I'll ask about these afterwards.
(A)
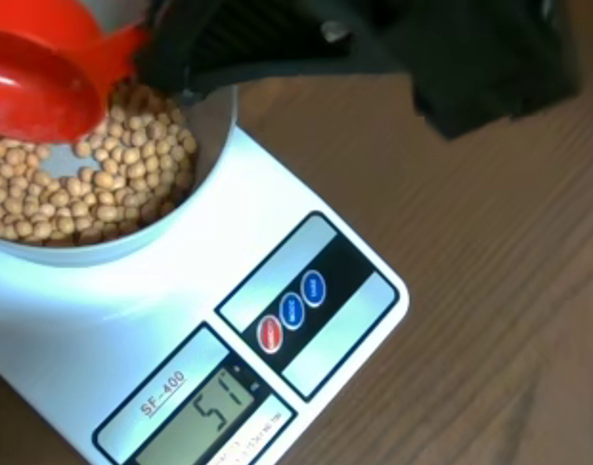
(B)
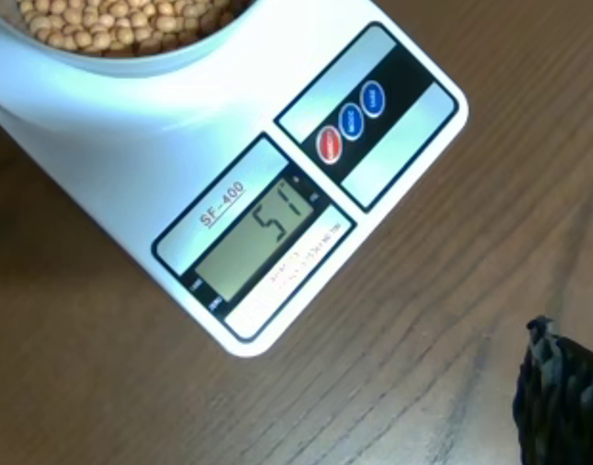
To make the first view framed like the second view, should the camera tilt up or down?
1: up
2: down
2
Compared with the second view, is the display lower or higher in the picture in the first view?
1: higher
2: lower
2
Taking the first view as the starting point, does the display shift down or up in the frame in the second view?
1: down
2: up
2
